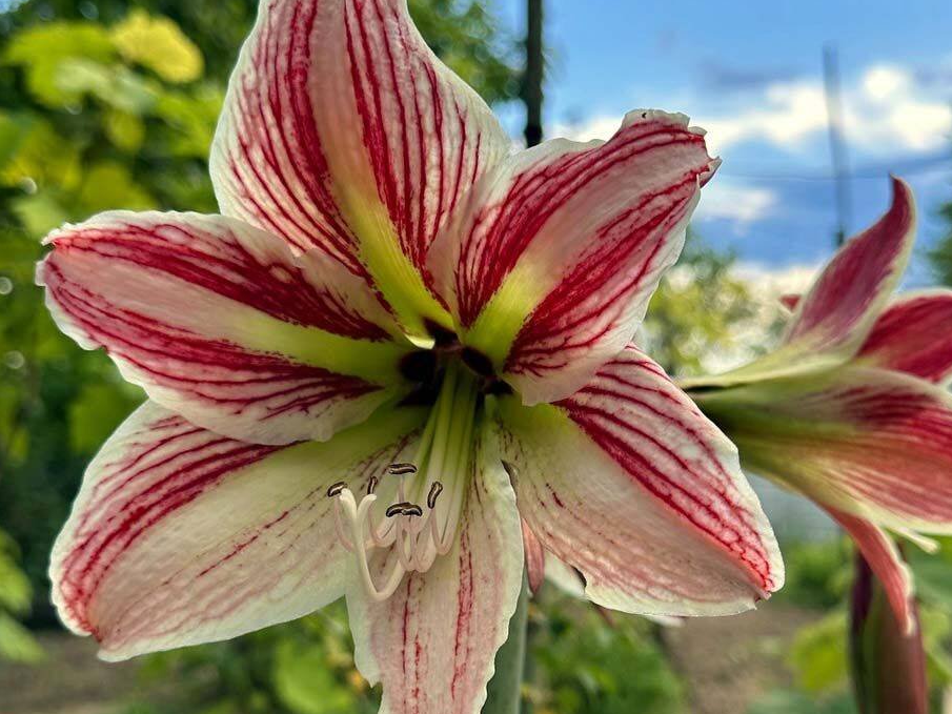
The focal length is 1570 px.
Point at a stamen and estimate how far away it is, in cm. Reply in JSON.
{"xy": [416, 493], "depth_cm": 33.9}
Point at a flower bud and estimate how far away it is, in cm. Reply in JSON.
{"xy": [888, 685], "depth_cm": 38.7}
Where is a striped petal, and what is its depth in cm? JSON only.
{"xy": [446, 637], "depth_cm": 31.8}
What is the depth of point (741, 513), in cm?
30.3
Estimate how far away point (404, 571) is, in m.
0.33
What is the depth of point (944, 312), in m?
0.36
